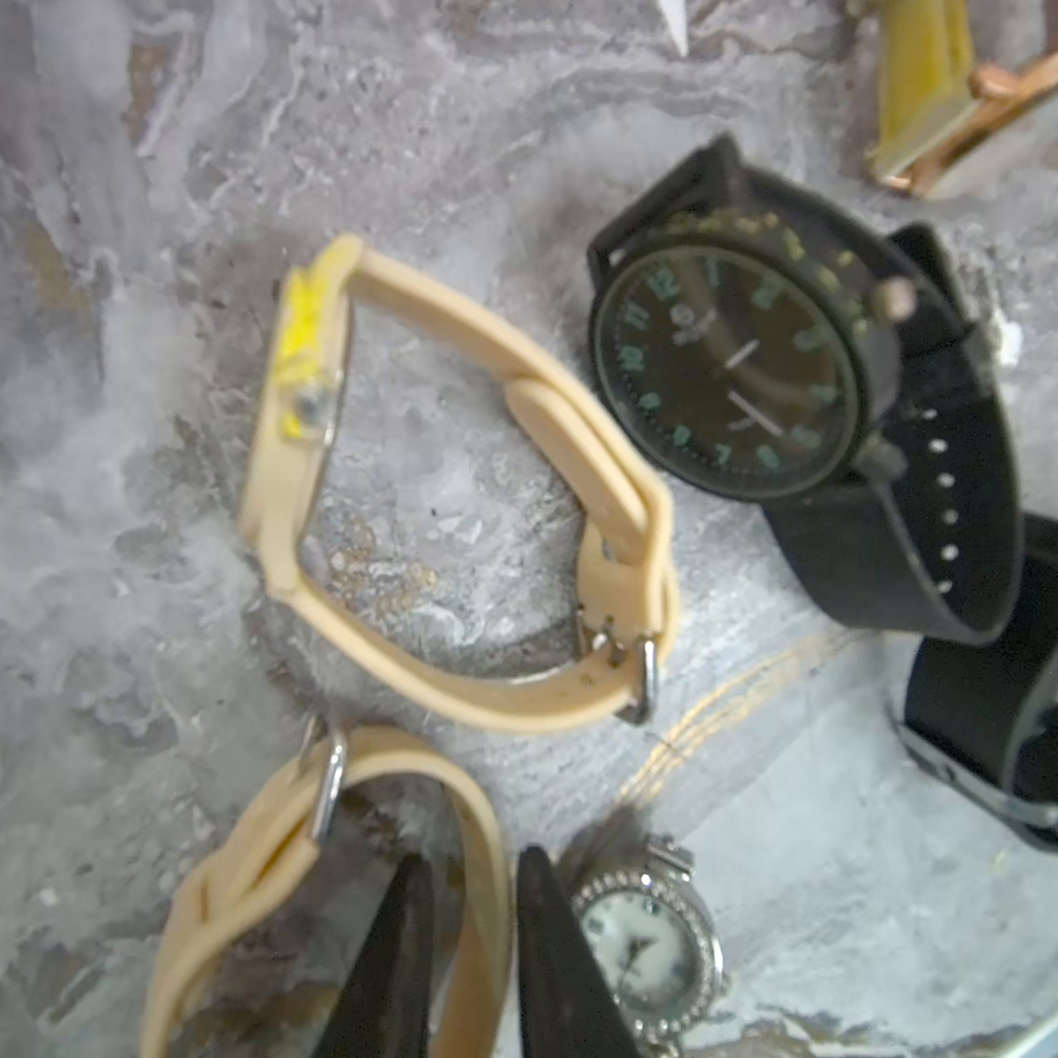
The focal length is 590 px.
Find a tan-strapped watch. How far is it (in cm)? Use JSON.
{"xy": [628, 582], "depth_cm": 8.8}
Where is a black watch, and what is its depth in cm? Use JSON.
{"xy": [793, 358], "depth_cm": 7.1}
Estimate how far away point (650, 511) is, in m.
0.08
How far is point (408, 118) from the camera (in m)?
0.09
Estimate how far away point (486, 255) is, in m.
0.09
